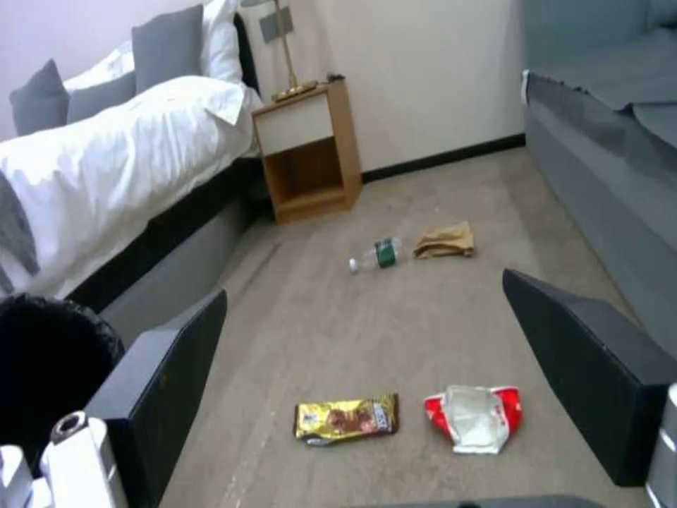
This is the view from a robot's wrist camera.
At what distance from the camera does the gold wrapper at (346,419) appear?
Roughly 26.3 inches.
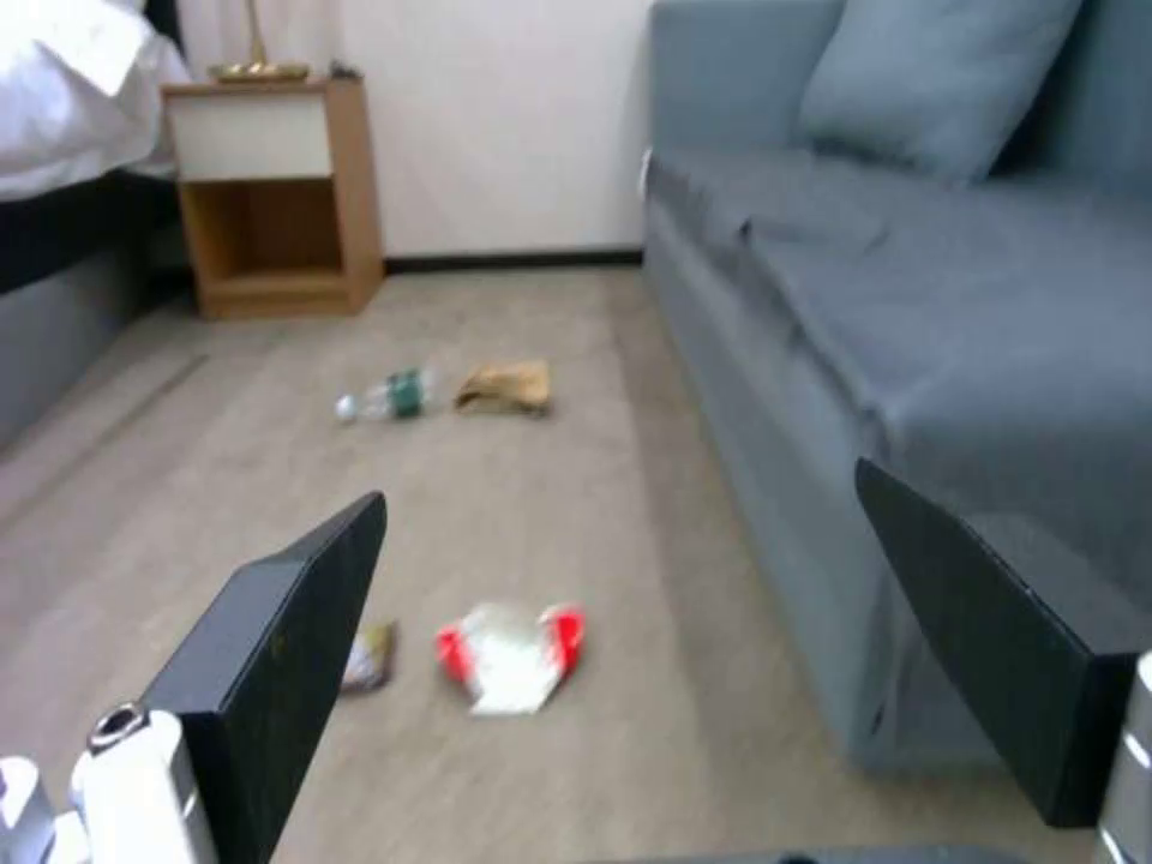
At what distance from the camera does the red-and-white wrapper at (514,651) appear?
Roughly 24.5 inches.
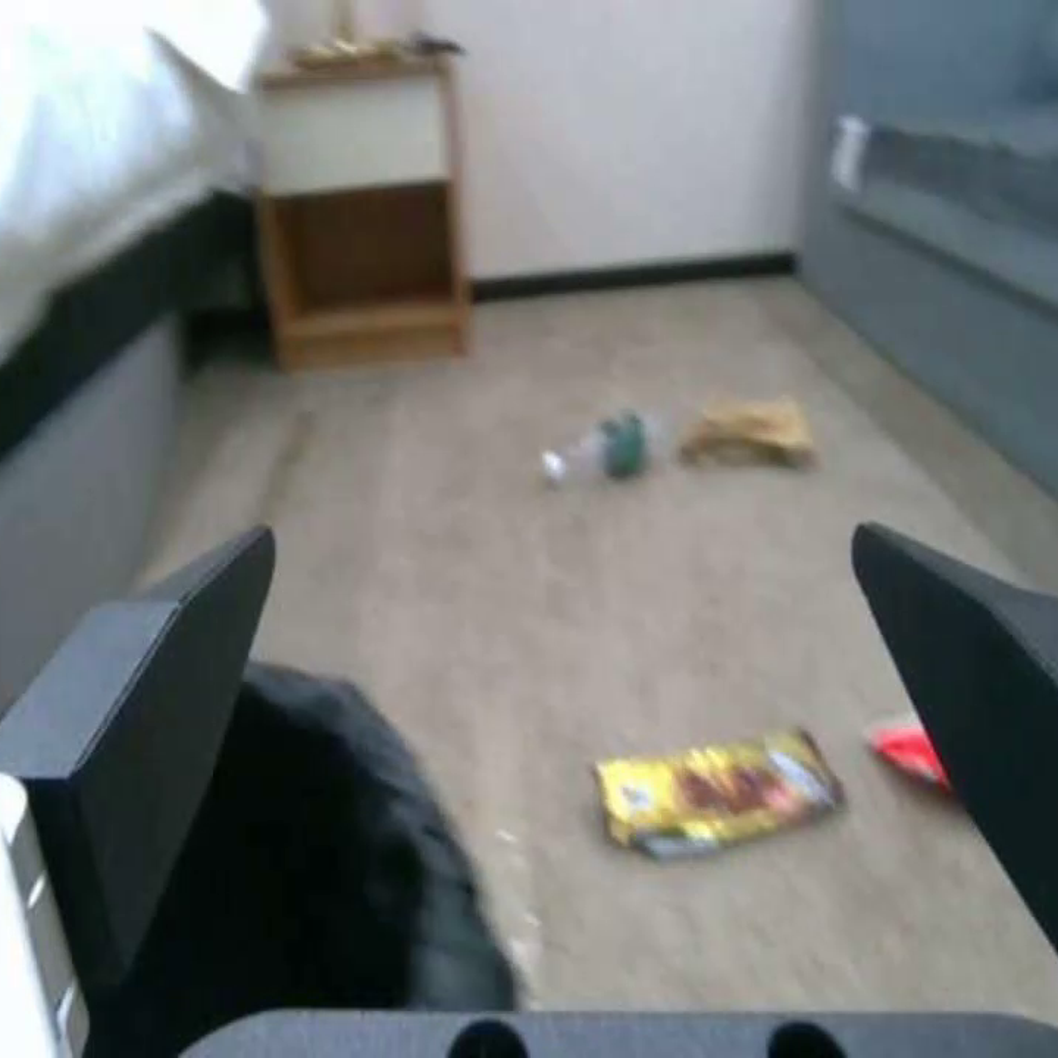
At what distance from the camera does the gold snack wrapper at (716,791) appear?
Roughly 24.1 inches.
